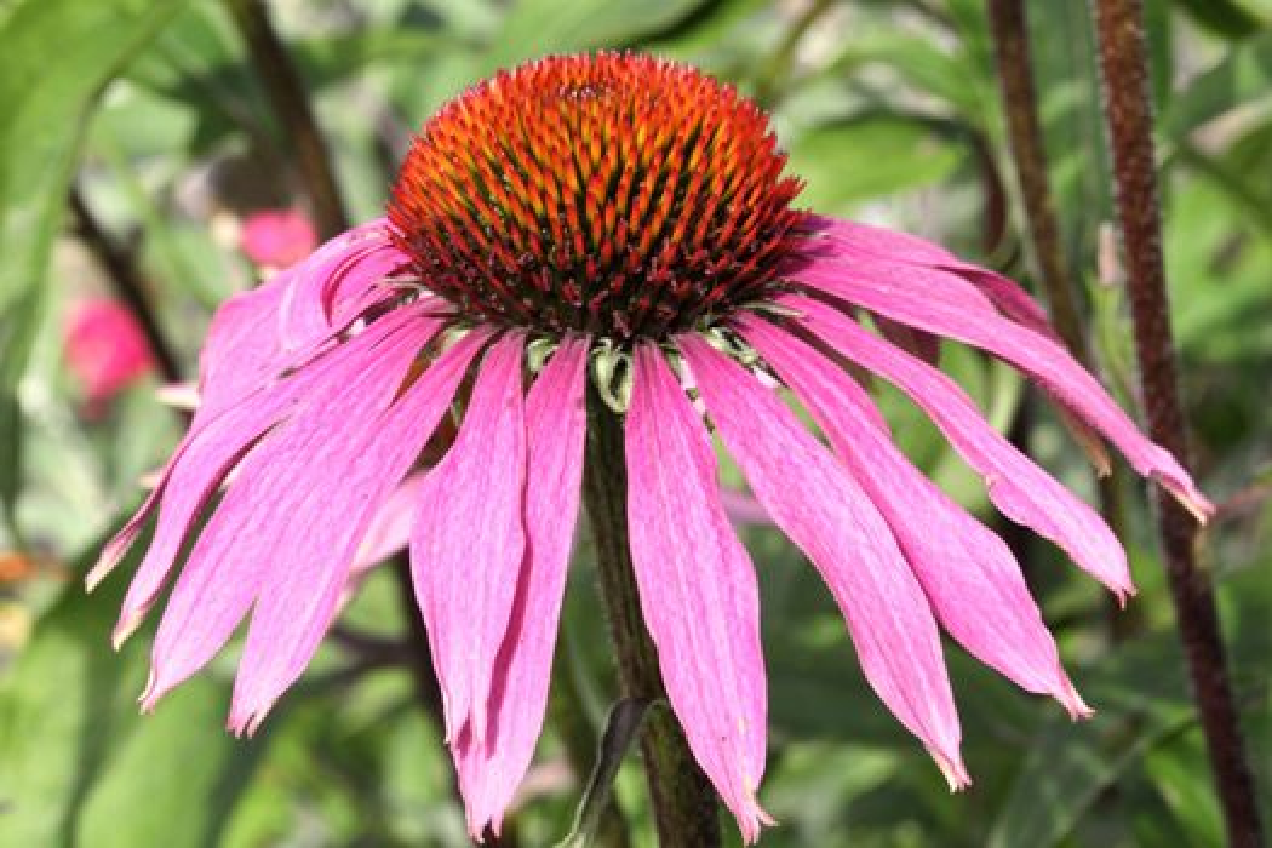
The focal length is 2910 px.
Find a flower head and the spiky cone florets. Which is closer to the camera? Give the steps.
Flower head: at (105, 350), depth ≈ 54.9 cm
Spiky cone florets: at (597, 199), depth ≈ 25.9 cm
Depths: 25.9 < 54.9
Closer to the camera: spiky cone florets
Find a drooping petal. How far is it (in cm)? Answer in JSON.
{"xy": [531, 589], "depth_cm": 23.1}
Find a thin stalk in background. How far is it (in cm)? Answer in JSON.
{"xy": [330, 226], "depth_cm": 33.5}
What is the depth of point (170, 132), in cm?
40.0
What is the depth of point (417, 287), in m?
0.263
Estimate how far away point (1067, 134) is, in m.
0.333
